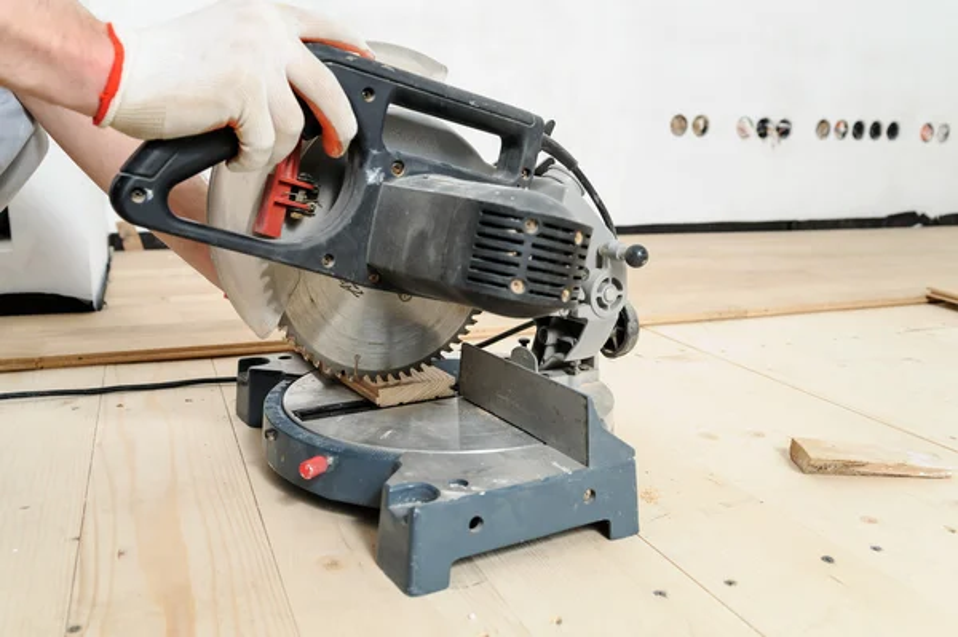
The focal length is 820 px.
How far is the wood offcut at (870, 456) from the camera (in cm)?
111.0
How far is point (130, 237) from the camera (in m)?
2.820
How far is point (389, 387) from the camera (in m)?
1.062
